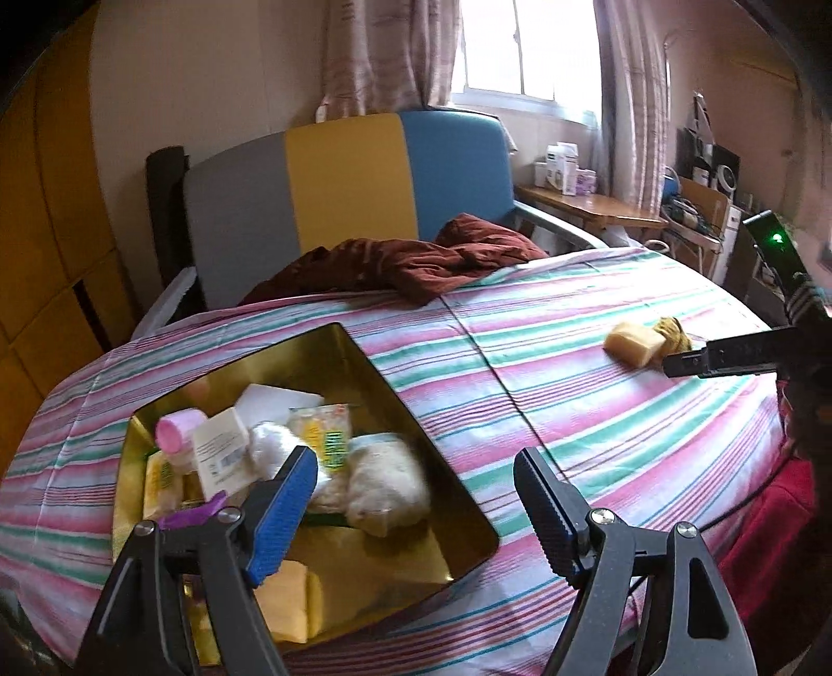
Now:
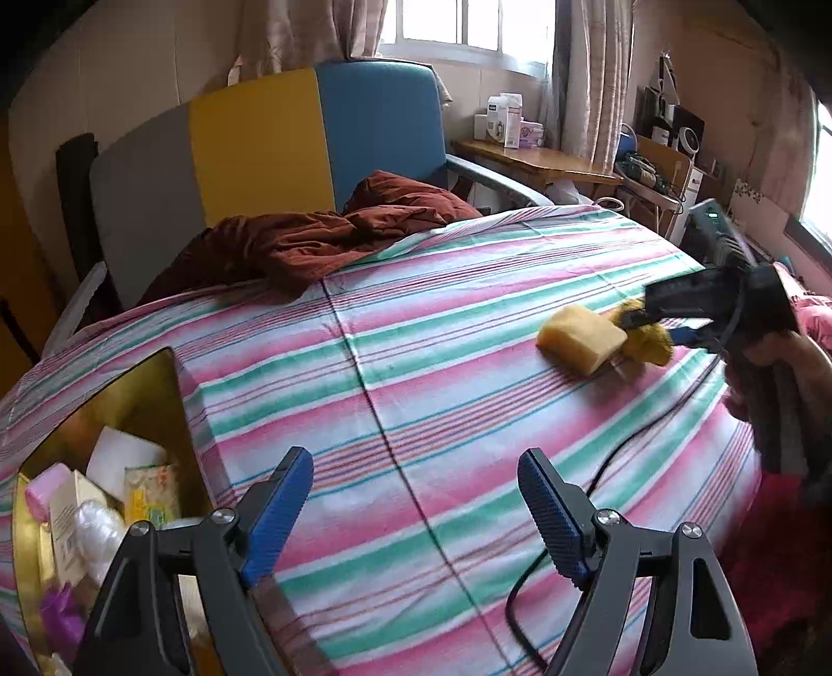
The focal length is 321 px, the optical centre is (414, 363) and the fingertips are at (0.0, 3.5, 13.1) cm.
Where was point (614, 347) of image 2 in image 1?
[657, 347]
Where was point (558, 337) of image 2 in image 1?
[618, 340]
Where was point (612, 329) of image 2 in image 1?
[655, 334]
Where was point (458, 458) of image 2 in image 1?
[560, 411]
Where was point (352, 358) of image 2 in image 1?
[477, 348]
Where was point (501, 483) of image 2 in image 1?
[589, 427]
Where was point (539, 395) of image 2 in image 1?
[608, 378]
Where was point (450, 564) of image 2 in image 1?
[563, 472]
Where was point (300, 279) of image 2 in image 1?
[429, 292]
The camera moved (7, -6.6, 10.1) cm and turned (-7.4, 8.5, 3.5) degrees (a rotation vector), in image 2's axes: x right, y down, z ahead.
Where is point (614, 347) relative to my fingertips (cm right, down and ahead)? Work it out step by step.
In image 1: (657, 347)
Lens distortion: too large to triangulate
Depth by eye ≈ 24.4 cm
Right of the camera ≈ 17.7 cm
Down from the camera ≈ -1.4 cm
From the fingertips = (right, down, depth) - fingertips = (17.7, -1.4, 24.4) - (0.0, 3.5, 13.1) = (17.7, -4.9, 11.3) cm
If I closed now, would that point be between the fingertips? no
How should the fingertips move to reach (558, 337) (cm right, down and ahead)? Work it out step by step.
In image 1: (618, 340)
Lens distortion: too large to triangulate
Depth by eye ≈ 27.2 cm
Right of the camera ≈ 13.2 cm
Down from the camera ≈ -2.4 cm
From the fingertips = (right, down, depth) - fingertips = (13.2, -2.4, 27.2) - (0.0, 3.5, 13.1) = (13.2, -5.9, 14.1) cm
If I closed now, would that point be between the fingertips? no
